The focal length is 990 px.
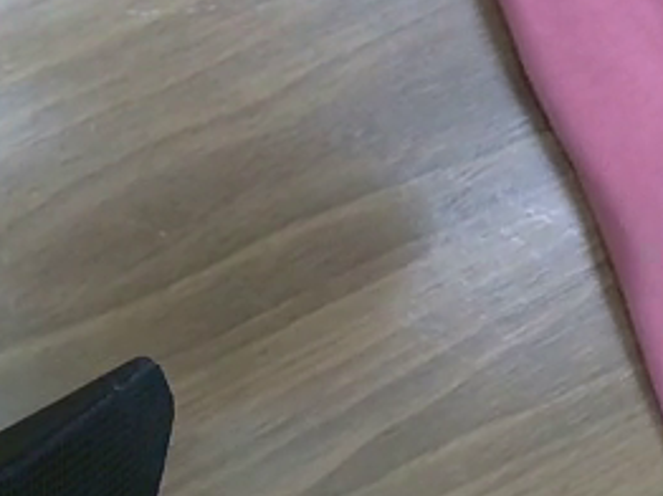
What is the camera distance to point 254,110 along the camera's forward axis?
19.4cm

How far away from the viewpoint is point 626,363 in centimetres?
22.0

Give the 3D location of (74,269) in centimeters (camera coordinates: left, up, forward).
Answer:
(4.7, -0.4, 19.3)

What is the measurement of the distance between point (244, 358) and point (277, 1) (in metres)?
0.07

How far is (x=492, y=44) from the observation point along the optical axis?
201mm

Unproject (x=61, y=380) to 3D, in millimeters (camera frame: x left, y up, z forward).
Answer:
(50, -25, 196)

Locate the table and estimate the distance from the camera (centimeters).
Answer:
(29, 16), 18.4 centimeters

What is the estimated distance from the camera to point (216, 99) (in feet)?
0.63

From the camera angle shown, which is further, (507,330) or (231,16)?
(507,330)

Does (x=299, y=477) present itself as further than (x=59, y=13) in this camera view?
Yes

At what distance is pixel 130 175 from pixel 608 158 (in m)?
0.10

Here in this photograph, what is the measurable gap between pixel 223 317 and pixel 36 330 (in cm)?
3.4

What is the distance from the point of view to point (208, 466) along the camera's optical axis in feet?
0.67

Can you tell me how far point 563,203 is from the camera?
21.0 centimetres

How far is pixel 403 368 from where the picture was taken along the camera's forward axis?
0.687 feet

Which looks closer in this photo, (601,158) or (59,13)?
(59,13)

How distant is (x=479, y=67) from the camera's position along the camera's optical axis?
0.20 meters

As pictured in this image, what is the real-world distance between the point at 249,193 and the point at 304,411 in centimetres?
4.7
